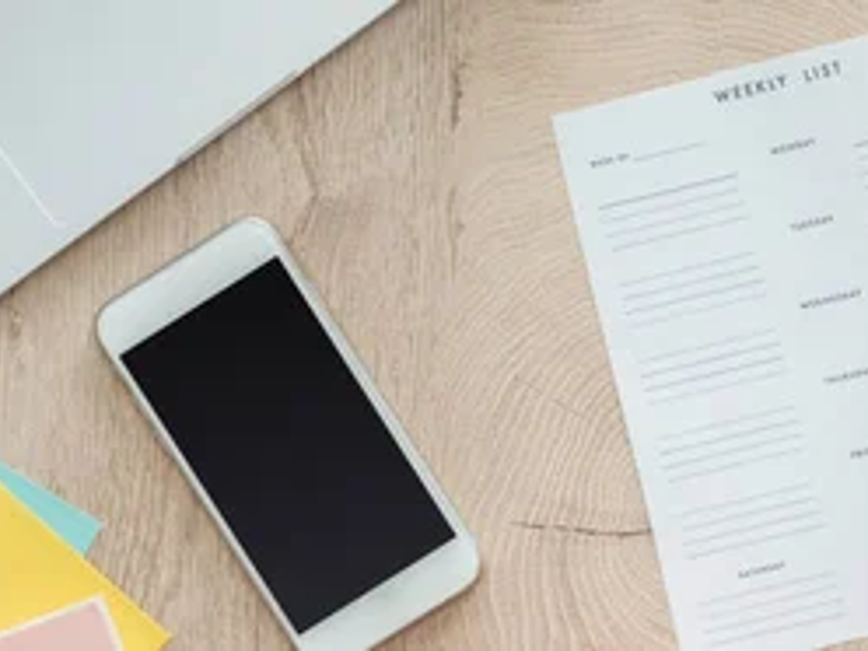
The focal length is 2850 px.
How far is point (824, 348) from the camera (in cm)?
93.8
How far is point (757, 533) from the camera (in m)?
0.939
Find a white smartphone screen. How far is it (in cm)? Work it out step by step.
Position in the image: (288, 446)
Opposite edges: (197, 309), (376, 586)
Size in pixels = sqrt((376 - 197)^2 + (586 - 309)^2) = 330 px
Physical size ≈ 10.7 cm
Depth = focal length * physical size / size in pixels = 2850 * 10.7 / 330 = 92.4 cm
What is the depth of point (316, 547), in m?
0.929
